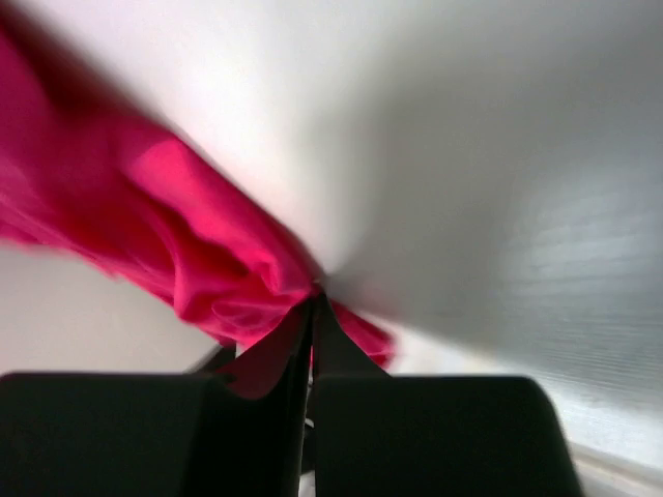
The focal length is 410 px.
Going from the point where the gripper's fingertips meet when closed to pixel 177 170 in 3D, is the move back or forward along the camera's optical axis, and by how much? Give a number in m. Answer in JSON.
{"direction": "back", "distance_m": 0.038}

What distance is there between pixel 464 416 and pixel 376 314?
0.13m

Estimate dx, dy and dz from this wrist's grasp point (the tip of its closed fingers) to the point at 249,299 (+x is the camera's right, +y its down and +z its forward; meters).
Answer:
(-0.025, 0.001, 0.006)

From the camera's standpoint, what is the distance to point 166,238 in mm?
138

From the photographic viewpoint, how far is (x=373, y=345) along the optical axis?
0.18 m

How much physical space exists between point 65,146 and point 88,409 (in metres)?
0.11

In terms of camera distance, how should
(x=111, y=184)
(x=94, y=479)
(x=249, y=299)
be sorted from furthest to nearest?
1. (x=249, y=299)
2. (x=111, y=184)
3. (x=94, y=479)

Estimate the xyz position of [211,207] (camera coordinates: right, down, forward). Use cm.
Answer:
(-3.5, -1.4, 11.8)

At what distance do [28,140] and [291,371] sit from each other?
3.75 inches

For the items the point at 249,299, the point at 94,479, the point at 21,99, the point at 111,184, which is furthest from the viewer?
the point at 249,299

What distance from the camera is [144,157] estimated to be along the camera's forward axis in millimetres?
114

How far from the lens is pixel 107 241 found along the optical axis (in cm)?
14.2

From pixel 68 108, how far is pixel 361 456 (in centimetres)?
13.0

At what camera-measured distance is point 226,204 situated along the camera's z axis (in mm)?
117

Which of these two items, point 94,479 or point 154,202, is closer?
point 94,479

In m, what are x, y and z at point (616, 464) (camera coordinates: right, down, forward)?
(0.156, 0.115, 0.220)

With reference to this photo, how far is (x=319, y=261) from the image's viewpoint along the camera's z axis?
13.5 cm

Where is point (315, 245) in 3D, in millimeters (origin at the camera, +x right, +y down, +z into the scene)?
(-5, -3, 123)

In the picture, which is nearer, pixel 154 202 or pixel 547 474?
pixel 547 474

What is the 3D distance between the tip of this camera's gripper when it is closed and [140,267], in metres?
0.07

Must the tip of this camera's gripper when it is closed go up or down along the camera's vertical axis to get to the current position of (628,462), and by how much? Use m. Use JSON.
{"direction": "down", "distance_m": 0.091}

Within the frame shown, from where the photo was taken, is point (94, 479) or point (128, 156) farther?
point (128, 156)

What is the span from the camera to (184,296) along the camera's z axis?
149mm

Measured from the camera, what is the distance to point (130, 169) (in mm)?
119

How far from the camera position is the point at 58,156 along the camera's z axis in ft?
0.38

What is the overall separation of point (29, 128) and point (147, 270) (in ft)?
0.20

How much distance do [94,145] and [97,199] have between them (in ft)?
0.06
